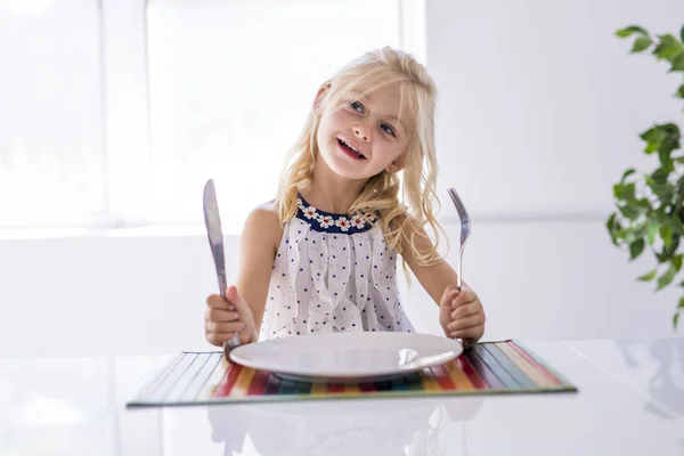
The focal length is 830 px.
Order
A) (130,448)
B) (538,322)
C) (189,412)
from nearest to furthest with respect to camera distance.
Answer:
(130,448), (189,412), (538,322)

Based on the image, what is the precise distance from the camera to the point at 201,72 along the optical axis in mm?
2781

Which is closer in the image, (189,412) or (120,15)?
(189,412)

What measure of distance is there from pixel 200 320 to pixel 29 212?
2.66 ft

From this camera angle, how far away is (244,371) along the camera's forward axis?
0.89 metres

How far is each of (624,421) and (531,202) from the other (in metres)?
1.86

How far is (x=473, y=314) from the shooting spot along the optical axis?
112 centimetres

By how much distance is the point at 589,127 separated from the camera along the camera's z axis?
2473 millimetres

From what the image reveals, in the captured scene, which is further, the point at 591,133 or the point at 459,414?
the point at 591,133

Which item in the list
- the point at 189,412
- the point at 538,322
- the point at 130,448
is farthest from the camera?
the point at 538,322

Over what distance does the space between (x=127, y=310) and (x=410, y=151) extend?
1214mm

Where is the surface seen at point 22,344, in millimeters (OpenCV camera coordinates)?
(-950, 347, 2471)

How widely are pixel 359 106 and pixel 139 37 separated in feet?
4.68

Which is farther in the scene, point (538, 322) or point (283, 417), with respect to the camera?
point (538, 322)

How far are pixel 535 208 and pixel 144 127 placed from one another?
4.23 ft

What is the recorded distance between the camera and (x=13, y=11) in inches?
108

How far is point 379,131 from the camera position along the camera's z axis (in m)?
1.51

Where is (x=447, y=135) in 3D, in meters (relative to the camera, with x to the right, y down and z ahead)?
(0.31, -0.28, 2.47)

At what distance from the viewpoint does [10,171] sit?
281 cm

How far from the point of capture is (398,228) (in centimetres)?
162

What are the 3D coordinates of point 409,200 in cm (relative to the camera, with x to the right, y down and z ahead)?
(14, -6, 168)

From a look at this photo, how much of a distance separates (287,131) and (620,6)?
3.65 feet

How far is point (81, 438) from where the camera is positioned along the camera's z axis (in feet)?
2.16
